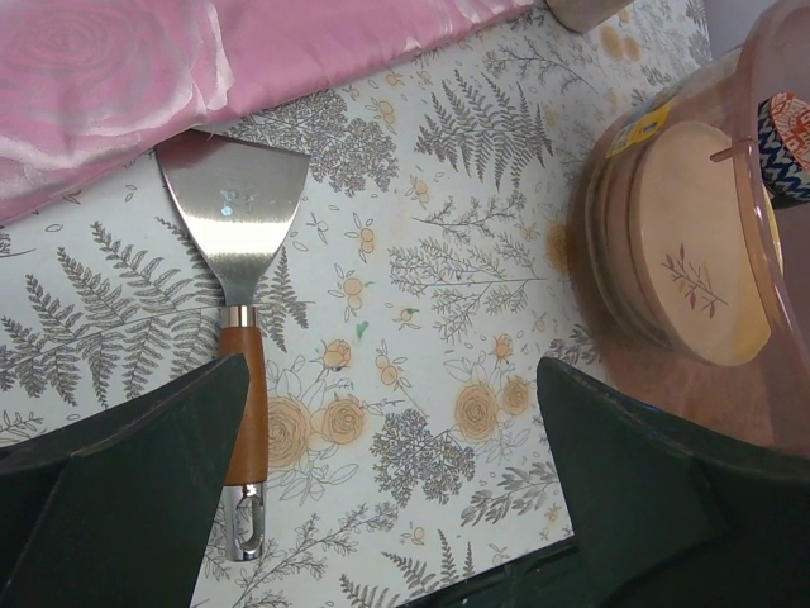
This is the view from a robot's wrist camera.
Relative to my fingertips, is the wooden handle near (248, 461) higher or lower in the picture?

lower

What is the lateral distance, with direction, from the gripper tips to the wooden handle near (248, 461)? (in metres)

0.069 m left

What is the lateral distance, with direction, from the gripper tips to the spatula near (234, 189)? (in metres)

0.089 m left

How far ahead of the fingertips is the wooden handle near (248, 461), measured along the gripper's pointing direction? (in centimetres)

1.3 cm

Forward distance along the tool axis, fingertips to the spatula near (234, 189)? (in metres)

0.145 m

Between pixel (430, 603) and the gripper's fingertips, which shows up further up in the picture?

the gripper's fingertips

